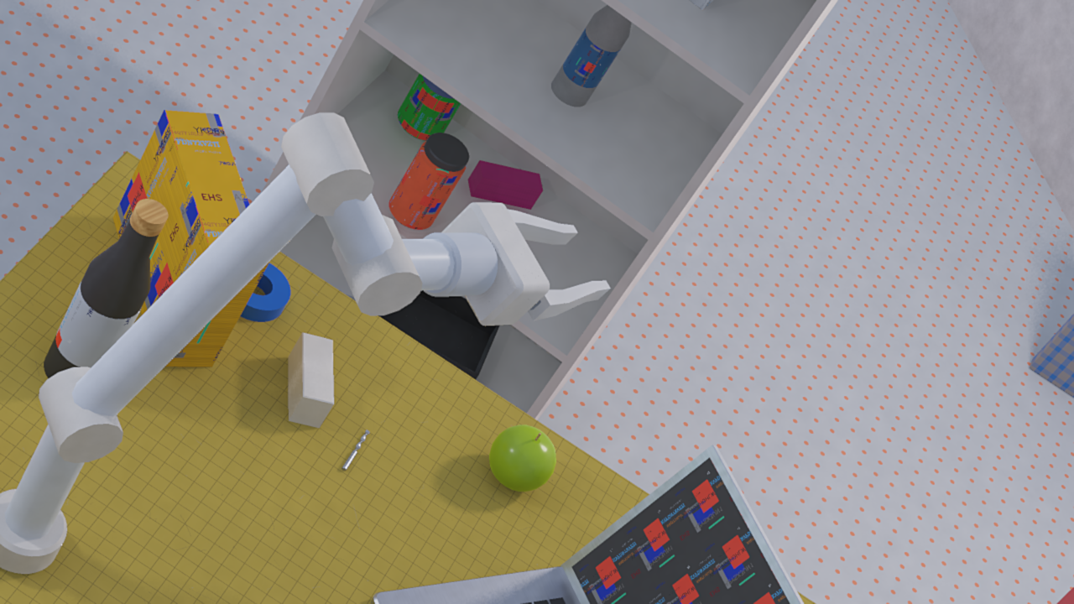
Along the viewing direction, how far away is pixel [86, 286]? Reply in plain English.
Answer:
Approximately 7 ft.
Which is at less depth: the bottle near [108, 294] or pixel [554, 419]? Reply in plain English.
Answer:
The bottle near [108, 294] is closer to the camera.
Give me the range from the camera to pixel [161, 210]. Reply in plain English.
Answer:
The depth is 7 ft.
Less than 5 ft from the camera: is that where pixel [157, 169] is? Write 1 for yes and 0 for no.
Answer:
0
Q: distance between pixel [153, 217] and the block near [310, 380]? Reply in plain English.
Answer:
It comes to 1 ft.
